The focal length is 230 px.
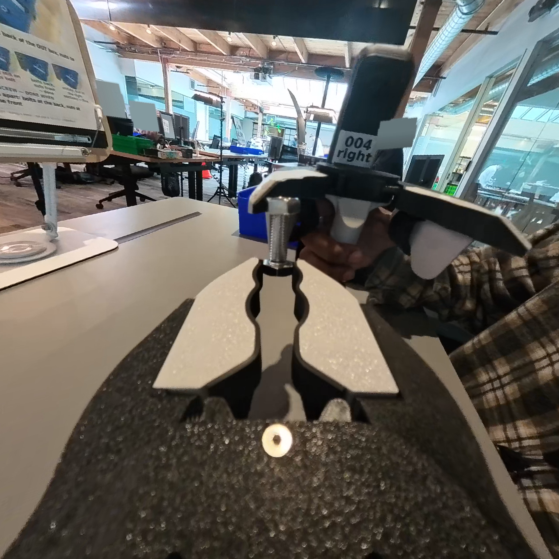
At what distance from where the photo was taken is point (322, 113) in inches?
97.42

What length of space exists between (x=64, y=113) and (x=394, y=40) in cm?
441.6

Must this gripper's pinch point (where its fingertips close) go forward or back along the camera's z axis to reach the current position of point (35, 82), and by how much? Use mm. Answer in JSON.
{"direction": "forward", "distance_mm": 173}

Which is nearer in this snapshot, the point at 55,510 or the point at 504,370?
the point at 55,510

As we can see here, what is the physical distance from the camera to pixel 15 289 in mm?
303

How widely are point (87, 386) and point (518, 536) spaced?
10.73 inches

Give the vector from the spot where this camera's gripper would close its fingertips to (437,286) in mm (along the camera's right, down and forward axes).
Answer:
(218, 19, 178)

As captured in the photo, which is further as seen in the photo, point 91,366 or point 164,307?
point 164,307

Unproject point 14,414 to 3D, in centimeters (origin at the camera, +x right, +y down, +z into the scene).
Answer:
(-20.3, 10.3, 18.0)

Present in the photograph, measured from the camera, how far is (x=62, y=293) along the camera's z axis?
12.13 inches

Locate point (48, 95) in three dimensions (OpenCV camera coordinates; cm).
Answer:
(-32.5, -26.0, 33.0)

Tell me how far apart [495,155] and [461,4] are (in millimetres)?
1754

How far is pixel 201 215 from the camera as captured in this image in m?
0.70

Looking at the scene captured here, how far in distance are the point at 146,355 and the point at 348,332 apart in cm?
6.5

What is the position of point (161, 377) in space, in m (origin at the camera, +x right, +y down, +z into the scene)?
(-0.033, 0.027, 0.065)

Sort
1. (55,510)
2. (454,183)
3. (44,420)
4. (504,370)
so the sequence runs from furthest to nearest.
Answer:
1. (454,183)
2. (504,370)
3. (44,420)
4. (55,510)

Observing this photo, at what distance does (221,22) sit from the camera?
3.61 metres

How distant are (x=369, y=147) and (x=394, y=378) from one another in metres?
0.21

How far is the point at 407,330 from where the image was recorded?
1.138 feet

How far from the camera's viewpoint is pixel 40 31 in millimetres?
316

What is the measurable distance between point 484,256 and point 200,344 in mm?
419

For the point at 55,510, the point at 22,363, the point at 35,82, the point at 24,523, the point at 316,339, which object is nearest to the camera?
the point at 55,510

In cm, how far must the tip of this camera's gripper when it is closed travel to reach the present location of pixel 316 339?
7.3

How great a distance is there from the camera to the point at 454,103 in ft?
15.67

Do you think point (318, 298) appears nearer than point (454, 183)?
Yes

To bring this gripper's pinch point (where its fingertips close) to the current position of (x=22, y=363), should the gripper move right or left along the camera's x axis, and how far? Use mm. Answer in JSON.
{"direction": "left", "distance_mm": 236}

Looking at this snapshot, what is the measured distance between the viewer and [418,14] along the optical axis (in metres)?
3.41
